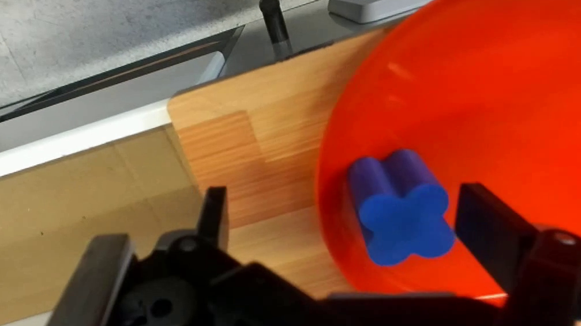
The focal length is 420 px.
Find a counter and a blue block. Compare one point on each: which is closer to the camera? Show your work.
Counter: at (273, 141), depth ≈ 20.9 cm
Blue block: at (401, 216), depth ≈ 17.4 cm
Compare the depths: 17.4 < 20.9
Closer: blue block
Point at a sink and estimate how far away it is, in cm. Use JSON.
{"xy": [35, 154], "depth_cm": 22.8}
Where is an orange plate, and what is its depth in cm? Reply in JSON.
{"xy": [538, 118], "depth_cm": 19.4}
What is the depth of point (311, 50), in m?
0.198
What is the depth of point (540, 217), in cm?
21.2
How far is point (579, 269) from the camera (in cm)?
9.8
